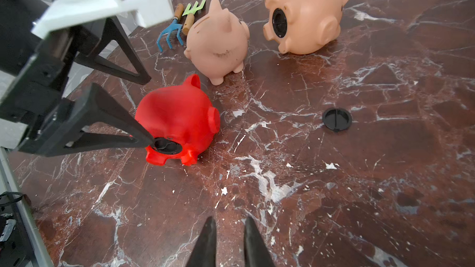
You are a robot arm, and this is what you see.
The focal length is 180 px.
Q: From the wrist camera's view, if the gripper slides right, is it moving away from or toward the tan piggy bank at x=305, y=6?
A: toward
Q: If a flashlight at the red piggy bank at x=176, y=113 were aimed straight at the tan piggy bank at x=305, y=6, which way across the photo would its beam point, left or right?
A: right
